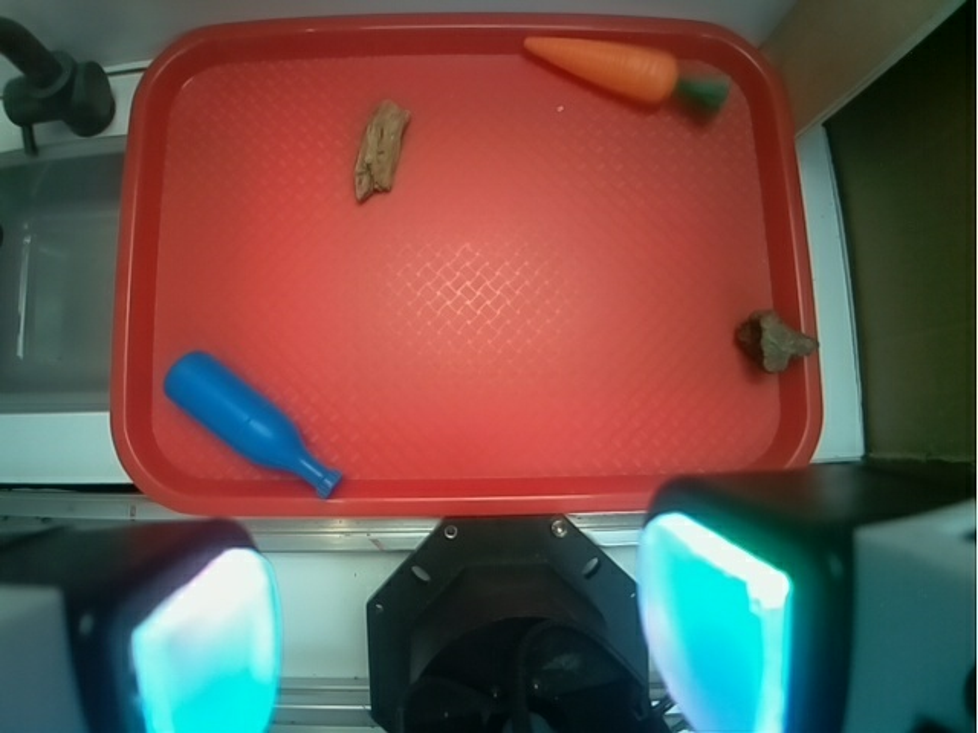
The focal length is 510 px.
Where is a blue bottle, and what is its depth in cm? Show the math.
Pixel: (243, 419)
Endpoints: (174, 365), (333, 490)
Size in the image = sqrt((333 - 174)^2 + (490 - 365)^2) = 202 px
True size ≈ 11.3 cm
Depth = focal length * true size / size in the image = 510 * 11.3 / 202 = 28.5 cm
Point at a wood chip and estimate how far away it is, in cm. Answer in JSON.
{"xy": [379, 150], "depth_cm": 29.4}
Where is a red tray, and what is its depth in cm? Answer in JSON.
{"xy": [459, 487], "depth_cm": 28.3}
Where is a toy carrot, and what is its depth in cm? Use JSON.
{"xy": [619, 67], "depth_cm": 30.1}
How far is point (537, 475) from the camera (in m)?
0.29
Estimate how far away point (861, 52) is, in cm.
24.0
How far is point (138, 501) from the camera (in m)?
0.29
